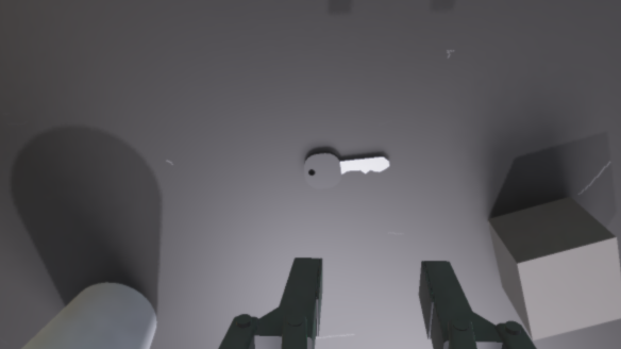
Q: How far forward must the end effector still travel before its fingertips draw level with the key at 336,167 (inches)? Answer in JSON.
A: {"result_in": 4.2}
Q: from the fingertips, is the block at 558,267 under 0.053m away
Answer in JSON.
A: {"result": false}
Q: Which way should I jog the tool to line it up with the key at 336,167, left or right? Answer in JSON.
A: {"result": "left"}
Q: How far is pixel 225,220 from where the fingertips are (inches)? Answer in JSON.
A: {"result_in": 5.4}
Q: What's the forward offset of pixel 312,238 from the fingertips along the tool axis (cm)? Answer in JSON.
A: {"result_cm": 10.7}
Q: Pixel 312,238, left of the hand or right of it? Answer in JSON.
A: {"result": "left"}
